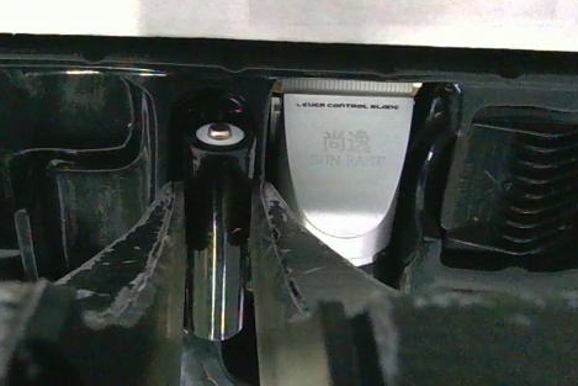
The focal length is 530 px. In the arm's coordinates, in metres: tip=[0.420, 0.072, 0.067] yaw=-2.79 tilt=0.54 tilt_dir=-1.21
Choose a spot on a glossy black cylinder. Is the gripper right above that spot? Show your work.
Glossy black cylinder: at (219, 185)
Spot straight below the gripper: (220, 192)
Error right in the picture ≈ 0.000 m
Error up in the picture ≈ 0.009 m
Picture right, in the arm's axes = (cos(yaw), sin(yaw)) = (cos(-2.79), sin(-2.79)) = (-0.939, -0.344)
Picture up, in the arm's axes = (-sin(yaw), cos(yaw)) = (0.344, -0.939)
Move = error right * picture right + error up * picture up = 0.000 * (-0.939, -0.344) + 0.009 * (0.344, -0.939) = (0.003, -0.008) m
Goal = tip + move = (0.420, 0.072) + (0.003, -0.008) = (0.423, 0.064) m
Length of the move = sqrt(0.003^2 + (-0.008)^2) = 0.009 m
Lined up (within 0.02 m)? 0.009 < 0.02, so yes
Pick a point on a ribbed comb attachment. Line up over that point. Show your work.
Ribbed comb attachment: at (546, 174)
Spot straight below the gripper: (220, 192)
Error right in the picture ≈ 0.093 m
Error up in the picture ≈ 0.004 m
Picture right, in the arm's axes = (cos(yaw), sin(yaw)) = (cos(-2.79), sin(-2.79)) = (-0.939, -0.344)
Picture up, in the arm's axes = (-sin(yaw), cos(yaw)) = (0.344, -0.939)
Move = error right * picture right + error up * picture up = 0.093 * (-0.939, -0.344) + 0.004 * (0.344, -0.939) = (-0.086, -0.036) m
Goal = tip + move = (0.420, 0.072) + (-0.086, -0.036) = (0.334, 0.036) m
Length of the move = sqrt((-0.086)^2 + (-0.036)^2) = 0.093 m
Lined up before the move (within 0.02 m)? 0.093 >= 0.02, so no
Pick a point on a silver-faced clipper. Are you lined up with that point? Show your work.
Silver-faced clipper: at (345, 167)
Spot straight below the gripper: (220, 192)
Error right in the picture ≈ 0.036 m
Error up in the picture ≈ 0.004 m
Picture right, in the arm's axes = (cos(yaw), sin(yaw)) = (cos(-2.79), sin(-2.79)) = (-0.939, -0.344)
Picture up, in the arm's axes = (-sin(yaw), cos(yaw)) = (0.344, -0.939)
Move = error right * picture right + error up * picture up = 0.036 * (-0.939, -0.344) + 0.004 * (0.344, -0.939) = (-0.032, -0.016) m
Goal = tip + move = (0.420, 0.072) + (-0.032, -0.016) = (0.388, 0.056) m
Length of the move = sqrt((-0.032)^2 + (-0.016)^2) = 0.036 m
Lined up (within 0.02 m)? 0.036 >= 0.02, so no
